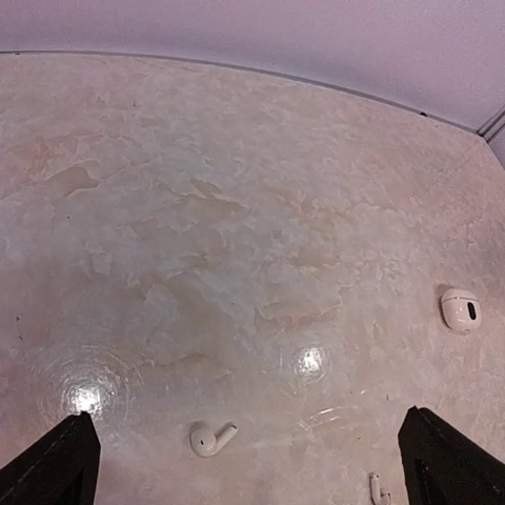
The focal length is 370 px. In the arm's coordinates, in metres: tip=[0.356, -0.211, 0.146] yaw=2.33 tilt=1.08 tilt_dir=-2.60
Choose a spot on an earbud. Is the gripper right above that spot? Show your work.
Earbud: at (205, 444)
Going straight down, the gripper lands at: (166, 453)
Gap right in the image: about 0.025 m
Gap up in the image: about 0.007 m
Image right, in the arm's axes = (cos(yaw), sin(yaw)) = (cos(2.33), sin(2.33)) = (-0.688, 0.725)
Image up, in the arm's axes = (-sin(yaw), cos(yaw)) = (-0.725, -0.688)
Move = gap right * image right + gap up * image up = 0.025 * (-0.688, 0.725) + 0.007 * (-0.725, -0.688) = (-0.022, 0.013) m
New position = tip + move = (0.356, -0.211) + (-0.022, 0.013) = (0.334, -0.198) m
Length of the move = sqrt((-0.022)^2 + 0.013^2) = 0.026 m
Lined up (within 0.02 m)? 0.026 >= 0.02, so no
